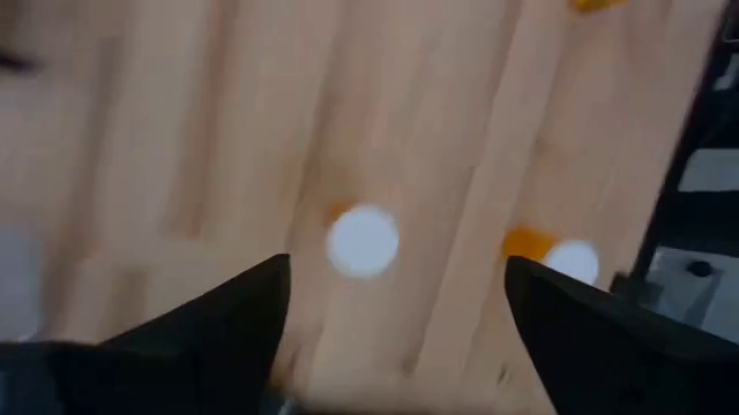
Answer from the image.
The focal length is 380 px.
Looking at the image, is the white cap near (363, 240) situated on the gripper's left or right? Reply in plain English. To line up with the white cap near (363, 240), the gripper must shift left.
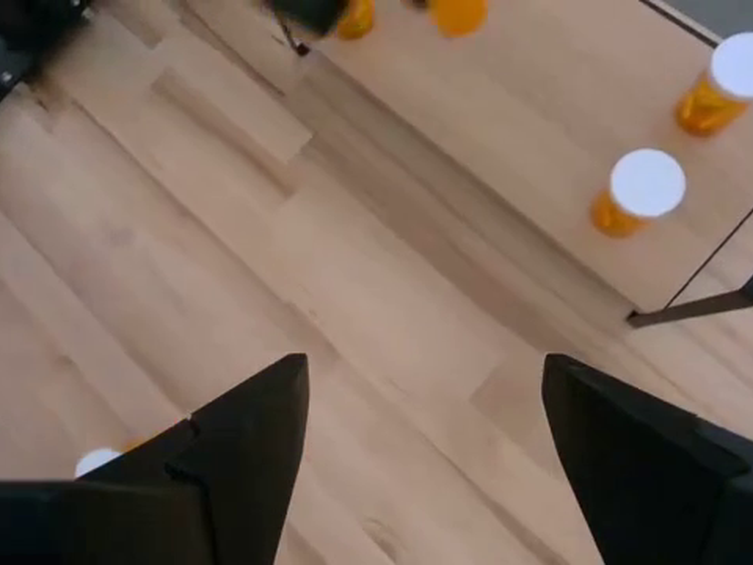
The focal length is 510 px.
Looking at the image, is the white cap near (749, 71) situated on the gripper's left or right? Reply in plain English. To line up with the white cap near (749, 71), the gripper must shift right.
